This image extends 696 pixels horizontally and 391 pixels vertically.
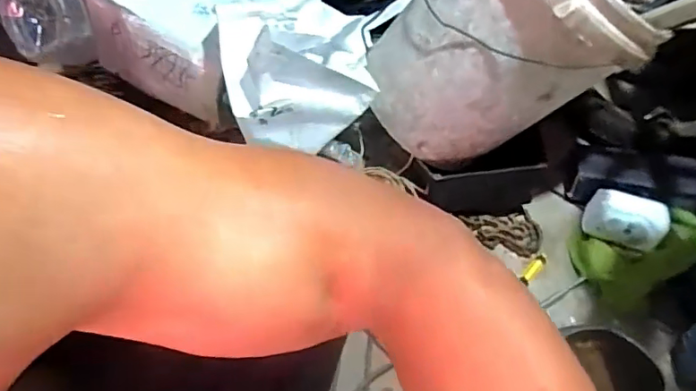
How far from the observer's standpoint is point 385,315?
0.831 feet

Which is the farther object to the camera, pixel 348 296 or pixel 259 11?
pixel 259 11

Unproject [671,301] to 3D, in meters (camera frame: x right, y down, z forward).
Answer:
(0.473, 0.155, 0.779)

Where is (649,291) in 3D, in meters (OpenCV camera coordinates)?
(0.448, 0.142, 0.791)

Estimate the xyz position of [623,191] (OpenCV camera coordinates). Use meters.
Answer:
(0.447, -0.006, 0.862)

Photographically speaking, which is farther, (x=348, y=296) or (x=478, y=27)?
(x=478, y=27)

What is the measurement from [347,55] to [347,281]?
84.3 centimetres

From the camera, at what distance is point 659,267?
789 millimetres

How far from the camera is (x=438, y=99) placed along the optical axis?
0.794m

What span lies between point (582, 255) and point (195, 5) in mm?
782

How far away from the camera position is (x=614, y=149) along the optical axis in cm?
94.4

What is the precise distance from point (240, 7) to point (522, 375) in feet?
2.464

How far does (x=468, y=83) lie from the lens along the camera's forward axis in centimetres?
74.8

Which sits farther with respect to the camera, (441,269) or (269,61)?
(269,61)

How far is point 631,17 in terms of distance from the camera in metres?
0.654

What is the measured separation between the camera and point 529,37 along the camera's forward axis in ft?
2.242

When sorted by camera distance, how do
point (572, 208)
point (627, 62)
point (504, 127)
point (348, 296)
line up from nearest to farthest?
1. point (348, 296)
2. point (627, 62)
3. point (504, 127)
4. point (572, 208)

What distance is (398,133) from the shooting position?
846 millimetres

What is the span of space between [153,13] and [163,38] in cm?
5.4

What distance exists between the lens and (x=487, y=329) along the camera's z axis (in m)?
0.247

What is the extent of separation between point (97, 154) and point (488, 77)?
632 millimetres

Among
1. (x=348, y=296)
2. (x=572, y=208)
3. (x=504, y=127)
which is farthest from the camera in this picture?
(x=572, y=208)

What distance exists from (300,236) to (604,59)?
59.1 cm
